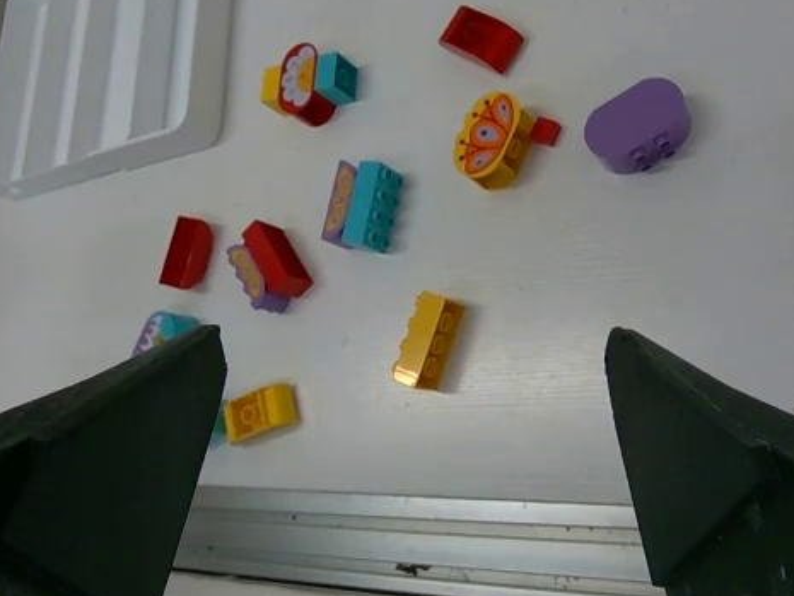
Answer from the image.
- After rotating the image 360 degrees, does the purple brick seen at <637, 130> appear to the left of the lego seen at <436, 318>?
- No
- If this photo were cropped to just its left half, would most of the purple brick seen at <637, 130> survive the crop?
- No
